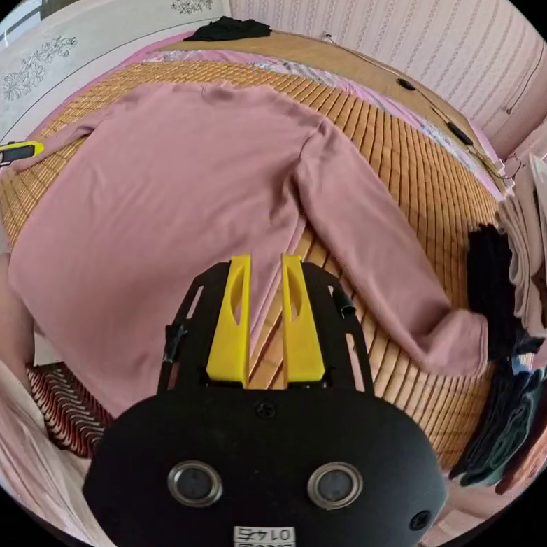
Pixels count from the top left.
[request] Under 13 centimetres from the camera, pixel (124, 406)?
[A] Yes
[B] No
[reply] [B] No
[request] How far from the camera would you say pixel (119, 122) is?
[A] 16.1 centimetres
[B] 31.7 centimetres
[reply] [B] 31.7 centimetres
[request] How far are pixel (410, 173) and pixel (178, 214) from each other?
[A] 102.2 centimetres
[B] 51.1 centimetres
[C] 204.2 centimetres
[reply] [B] 51.1 centimetres
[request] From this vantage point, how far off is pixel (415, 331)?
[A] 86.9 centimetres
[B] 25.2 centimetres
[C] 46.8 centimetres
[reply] [B] 25.2 centimetres
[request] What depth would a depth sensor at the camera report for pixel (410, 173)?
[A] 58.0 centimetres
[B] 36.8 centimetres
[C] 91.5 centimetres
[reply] [B] 36.8 centimetres
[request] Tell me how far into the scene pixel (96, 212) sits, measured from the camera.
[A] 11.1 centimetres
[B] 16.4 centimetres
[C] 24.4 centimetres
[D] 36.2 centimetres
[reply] [C] 24.4 centimetres
